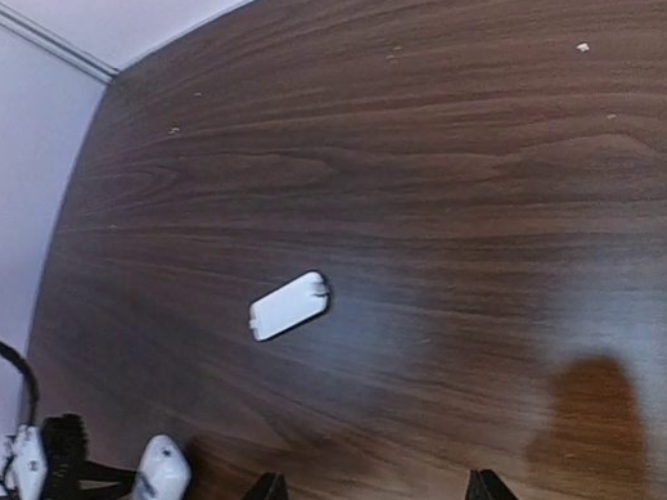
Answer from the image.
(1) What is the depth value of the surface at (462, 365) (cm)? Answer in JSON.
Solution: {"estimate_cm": 21.0}
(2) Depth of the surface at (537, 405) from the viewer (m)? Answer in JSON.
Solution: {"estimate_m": 0.181}
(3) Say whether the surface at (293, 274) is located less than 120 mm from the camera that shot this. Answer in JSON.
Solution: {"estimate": false}
